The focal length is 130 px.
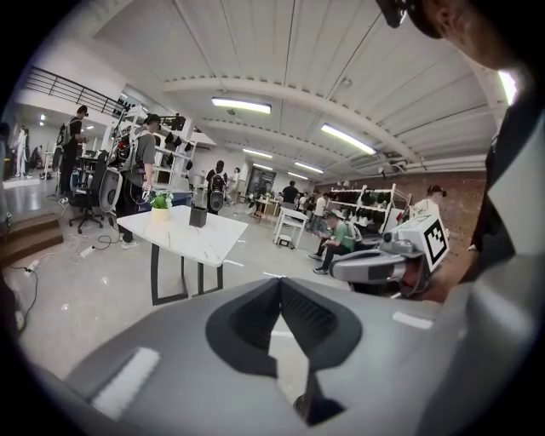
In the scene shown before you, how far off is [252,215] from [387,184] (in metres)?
4.420

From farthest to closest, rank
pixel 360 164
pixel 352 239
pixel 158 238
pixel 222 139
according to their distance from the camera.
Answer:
pixel 222 139 → pixel 360 164 → pixel 352 239 → pixel 158 238

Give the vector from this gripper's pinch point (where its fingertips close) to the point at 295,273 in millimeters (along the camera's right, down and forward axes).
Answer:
(327, 848, 1801)

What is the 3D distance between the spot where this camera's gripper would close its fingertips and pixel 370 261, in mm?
133

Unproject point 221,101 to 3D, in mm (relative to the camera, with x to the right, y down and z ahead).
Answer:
(-983, -2147, 1818)

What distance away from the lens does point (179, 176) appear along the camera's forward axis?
3030 millimetres

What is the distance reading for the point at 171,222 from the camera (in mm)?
692

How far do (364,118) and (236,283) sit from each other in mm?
3262

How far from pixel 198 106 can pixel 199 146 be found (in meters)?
2.372

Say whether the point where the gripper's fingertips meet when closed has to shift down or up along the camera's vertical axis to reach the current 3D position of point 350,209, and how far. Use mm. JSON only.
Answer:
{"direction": "up", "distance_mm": 246}

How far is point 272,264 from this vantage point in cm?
201.0

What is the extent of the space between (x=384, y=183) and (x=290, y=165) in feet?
10.633

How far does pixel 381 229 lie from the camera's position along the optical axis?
2.112m

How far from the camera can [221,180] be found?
2578mm

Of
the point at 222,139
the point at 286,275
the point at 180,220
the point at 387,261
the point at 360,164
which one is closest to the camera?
the point at 387,261

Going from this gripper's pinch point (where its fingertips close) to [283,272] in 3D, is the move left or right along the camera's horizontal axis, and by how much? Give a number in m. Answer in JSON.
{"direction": "right", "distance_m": 0.136}

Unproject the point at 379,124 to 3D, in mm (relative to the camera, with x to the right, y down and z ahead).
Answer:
(1904, -1676, 1643)

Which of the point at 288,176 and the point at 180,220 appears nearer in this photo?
the point at 180,220

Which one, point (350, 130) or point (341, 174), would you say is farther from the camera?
point (341, 174)

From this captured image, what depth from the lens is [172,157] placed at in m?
2.279

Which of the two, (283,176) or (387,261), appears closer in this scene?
(387,261)

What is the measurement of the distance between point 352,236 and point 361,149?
8.024ft

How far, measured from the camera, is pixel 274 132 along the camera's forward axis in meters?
3.476

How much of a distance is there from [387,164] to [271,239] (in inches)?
134.41

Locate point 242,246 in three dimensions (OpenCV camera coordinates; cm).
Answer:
(-59.8, 55.4, 230.6)

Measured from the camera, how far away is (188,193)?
237.4cm

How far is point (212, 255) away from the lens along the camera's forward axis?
1.743 ft
